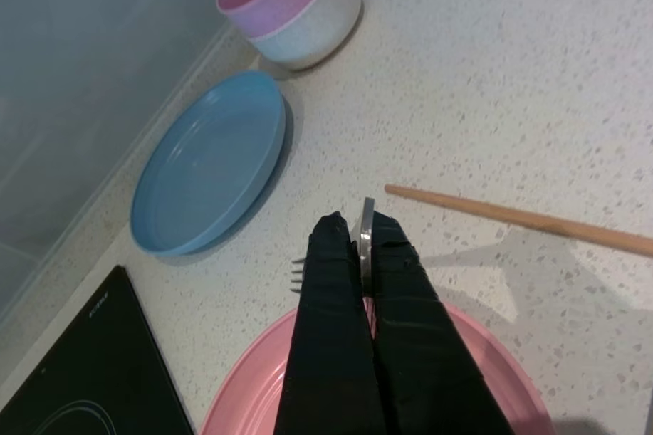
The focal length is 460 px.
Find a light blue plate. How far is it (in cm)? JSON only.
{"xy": [213, 160], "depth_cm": 49.4}
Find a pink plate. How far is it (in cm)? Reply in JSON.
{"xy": [238, 427], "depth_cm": 28.5}
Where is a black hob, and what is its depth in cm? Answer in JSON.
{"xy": [89, 434], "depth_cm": 39.8}
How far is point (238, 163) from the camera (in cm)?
46.0
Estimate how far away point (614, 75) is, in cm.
25.6
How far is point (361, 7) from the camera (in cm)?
45.3
